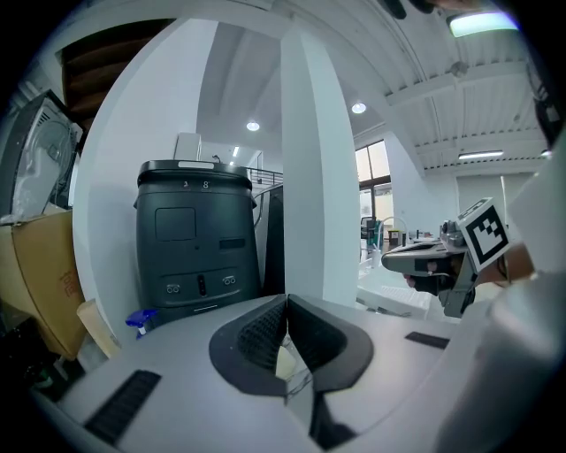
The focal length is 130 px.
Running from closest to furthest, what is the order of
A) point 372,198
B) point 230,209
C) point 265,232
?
point 230,209, point 265,232, point 372,198

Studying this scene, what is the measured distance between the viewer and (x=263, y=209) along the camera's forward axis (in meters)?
0.963

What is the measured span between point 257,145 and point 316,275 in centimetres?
639.2

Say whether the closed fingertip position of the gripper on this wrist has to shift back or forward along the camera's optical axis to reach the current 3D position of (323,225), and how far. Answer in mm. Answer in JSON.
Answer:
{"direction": "forward", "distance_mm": 264}

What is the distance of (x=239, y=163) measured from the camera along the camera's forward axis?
5.681m

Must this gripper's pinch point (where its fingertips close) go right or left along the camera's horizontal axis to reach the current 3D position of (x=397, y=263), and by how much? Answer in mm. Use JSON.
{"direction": "right", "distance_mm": 176}

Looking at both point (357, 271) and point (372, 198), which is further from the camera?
point (372, 198)

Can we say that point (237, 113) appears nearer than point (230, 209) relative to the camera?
No

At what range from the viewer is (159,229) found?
0.397 metres

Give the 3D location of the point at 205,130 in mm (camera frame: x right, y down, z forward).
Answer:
(-2947, -3651, 3924)

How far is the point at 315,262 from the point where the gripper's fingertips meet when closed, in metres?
0.315

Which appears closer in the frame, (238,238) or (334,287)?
(334,287)

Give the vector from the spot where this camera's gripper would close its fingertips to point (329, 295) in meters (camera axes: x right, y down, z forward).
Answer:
(0.137, 0.167, 0.281)

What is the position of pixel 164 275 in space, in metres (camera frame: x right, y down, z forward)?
(-0.462, 0.186, 0.399)

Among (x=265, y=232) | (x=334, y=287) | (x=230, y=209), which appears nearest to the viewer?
(x=334, y=287)

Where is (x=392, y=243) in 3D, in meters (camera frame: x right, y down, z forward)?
(3.260, 0.486, 3.384)

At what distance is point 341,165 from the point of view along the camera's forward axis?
0.409m

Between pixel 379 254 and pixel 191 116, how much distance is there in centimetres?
312.9

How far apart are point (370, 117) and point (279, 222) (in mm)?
5625

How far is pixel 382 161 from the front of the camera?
170.39 inches

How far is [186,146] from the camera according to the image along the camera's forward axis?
123.7 cm

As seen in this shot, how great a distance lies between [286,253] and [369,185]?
5985mm

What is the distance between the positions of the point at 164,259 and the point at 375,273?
107.1cm

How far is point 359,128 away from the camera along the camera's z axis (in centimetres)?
408.1

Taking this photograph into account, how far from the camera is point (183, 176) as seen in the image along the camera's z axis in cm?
42.9

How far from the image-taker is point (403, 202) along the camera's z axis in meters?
3.540

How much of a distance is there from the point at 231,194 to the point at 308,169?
13.56 inches
